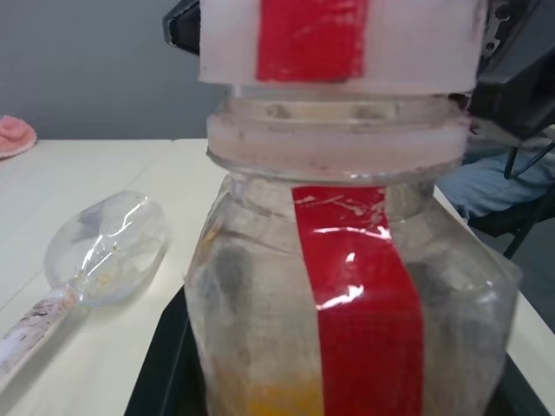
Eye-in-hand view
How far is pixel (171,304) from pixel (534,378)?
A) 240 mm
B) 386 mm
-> A
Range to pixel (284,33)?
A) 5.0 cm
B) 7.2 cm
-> B
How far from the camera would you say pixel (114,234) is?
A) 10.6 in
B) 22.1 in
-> A
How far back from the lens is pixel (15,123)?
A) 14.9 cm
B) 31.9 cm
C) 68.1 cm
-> C
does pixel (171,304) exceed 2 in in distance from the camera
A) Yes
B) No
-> A
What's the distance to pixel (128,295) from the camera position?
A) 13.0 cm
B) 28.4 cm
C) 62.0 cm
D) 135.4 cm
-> B
